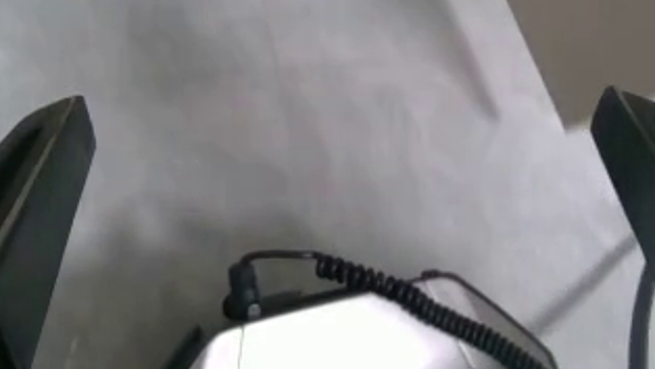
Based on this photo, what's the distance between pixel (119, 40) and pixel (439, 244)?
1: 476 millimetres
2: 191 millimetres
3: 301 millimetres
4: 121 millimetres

1

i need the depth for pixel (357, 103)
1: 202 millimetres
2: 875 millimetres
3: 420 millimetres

2

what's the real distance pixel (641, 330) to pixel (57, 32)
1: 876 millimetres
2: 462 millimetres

1

